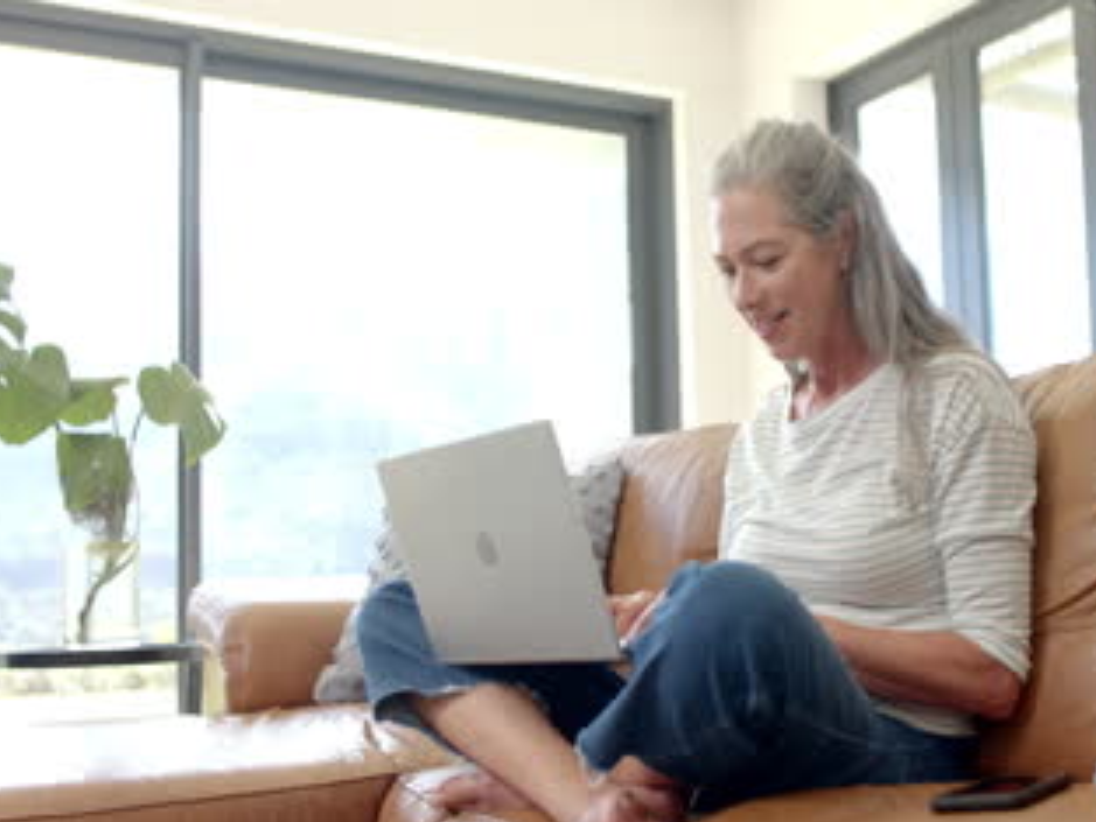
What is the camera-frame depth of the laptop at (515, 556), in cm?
136.0
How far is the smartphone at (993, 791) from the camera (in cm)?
119.8
